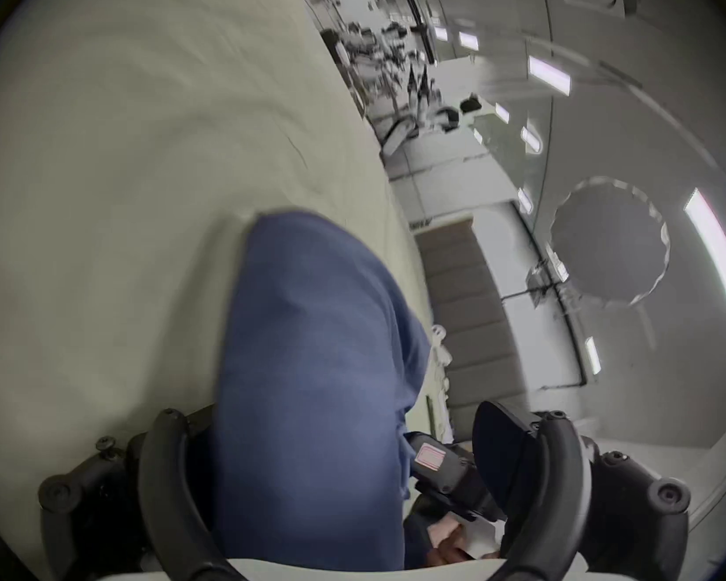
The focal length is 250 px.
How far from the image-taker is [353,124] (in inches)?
23.16

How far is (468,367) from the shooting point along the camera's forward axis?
953 mm

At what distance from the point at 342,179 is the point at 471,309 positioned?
93.2 cm

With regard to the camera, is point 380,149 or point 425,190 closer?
point 380,149

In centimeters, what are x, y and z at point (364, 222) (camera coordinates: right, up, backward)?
(0.3, 10.5, -37.8)

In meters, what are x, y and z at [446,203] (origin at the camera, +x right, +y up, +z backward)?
(0.996, 1.044, -2.787)

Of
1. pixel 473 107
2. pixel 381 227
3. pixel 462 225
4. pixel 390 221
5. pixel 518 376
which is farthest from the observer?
pixel 473 107

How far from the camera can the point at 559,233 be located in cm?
122.6

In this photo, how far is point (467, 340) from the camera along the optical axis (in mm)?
1006

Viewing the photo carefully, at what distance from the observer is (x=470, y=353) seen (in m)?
0.977

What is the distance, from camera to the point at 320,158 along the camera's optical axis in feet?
0.858

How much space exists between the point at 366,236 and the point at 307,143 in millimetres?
166

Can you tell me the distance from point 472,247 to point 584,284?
78.9 cm

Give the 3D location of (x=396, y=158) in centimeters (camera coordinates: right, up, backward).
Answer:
(52.0, 207.9, -356.6)

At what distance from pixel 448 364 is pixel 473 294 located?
352 millimetres

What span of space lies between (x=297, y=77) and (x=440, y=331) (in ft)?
2.936

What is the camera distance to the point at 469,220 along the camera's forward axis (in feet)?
4.244

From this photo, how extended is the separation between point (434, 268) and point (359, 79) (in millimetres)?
1138

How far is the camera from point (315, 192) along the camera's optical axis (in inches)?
9.02

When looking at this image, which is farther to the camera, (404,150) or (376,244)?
(404,150)

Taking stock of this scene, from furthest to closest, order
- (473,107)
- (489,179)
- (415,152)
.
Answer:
1. (415,152)
2. (489,179)
3. (473,107)

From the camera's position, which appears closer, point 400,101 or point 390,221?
point 390,221

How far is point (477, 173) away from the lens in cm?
283.9
